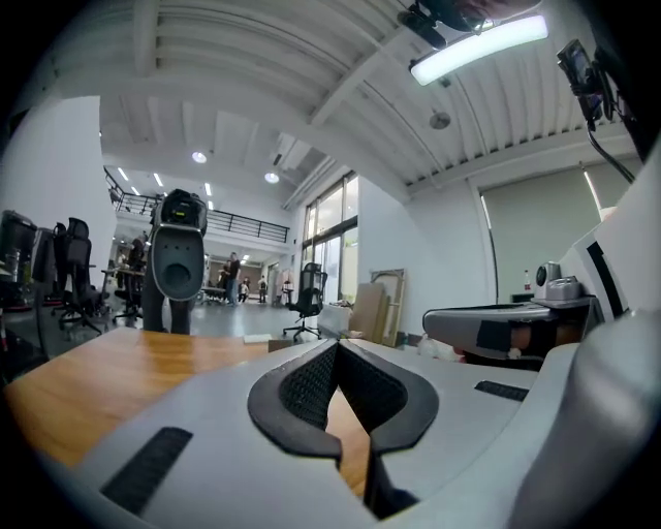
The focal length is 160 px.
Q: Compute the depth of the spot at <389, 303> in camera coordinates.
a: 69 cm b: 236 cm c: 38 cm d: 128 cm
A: b
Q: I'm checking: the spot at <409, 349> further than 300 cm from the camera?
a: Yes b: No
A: b
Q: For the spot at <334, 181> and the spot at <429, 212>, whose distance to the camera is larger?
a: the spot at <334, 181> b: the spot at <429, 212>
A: a
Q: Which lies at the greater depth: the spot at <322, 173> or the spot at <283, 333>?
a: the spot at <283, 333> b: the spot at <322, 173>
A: b
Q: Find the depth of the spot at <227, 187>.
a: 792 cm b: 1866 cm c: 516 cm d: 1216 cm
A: c
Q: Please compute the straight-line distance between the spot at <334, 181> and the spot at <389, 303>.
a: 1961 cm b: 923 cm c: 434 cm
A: c
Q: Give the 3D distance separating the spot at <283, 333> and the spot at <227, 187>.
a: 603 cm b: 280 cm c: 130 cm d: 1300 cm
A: a
